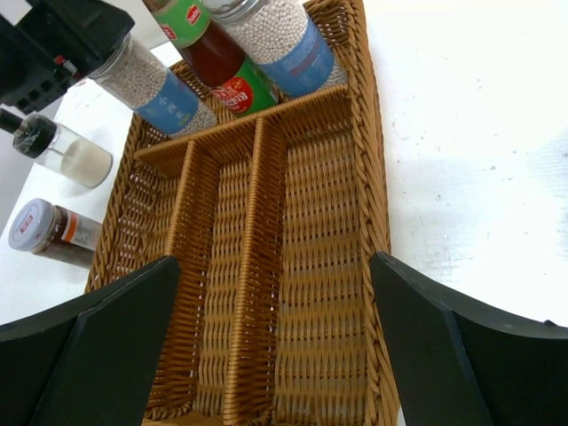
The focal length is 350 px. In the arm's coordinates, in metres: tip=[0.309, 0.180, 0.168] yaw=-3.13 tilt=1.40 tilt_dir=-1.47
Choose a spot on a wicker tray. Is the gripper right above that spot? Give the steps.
Wicker tray: at (264, 201)
Where the gripper would land: (372, 322)
Offset right in the image ≈ -0.067 m
Offset up in the image ≈ 0.100 m
Image right, in the arm's axes = (cos(yaw), sin(yaw)) = (cos(-3.13), sin(-3.13)) = (-1.000, -0.012)
Image up, in the arm's axes = (-sin(yaw), cos(yaw)) = (0.012, -1.000)
Move = offset right × image right + offset up × image up = -0.067 × (-1.000, -0.012) + 0.100 × (0.012, -1.000) = (0.068, -0.099) m
Goal = tip + move = (0.309, 0.180) + (0.068, -0.099) = (0.377, 0.081) m
Distance to move = √(0.068² + (-0.099)²) = 0.120 m
Lined up (within 0.02 m)? 0.120 ≥ 0.02, so no
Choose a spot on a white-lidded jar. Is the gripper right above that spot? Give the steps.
White-lidded jar: at (46, 230)
Where the gripper would land: (372, 322)
Offset right in the image ≈ -0.321 m
Offset up in the image ≈ 0.118 m
Image right, in the arm's axes = (cos(yaw), sin(yaw)) = (cos(-3.13), sin(-3.13)) = (-1.000, -0.012)
Image up, in the arm's axes = (-sin(yaw), cos(yaw)) = (0.012, -1.000)
Move = offset right × image right + offset up × image up = -0.321 × (-1.000, -0.012) + 0.118 × (0.012, -1.000) = (0.322, -0.114) m
Goal = tip + move = (0.309, 0.180) + (0.322, -0.114) = (0.631, 0.066) m
Distance to move = √(0.322² + (-0.114)²) = 0.342 m
Lined up (within 0.02 m)? 0.342 ≥ 0.02, so no
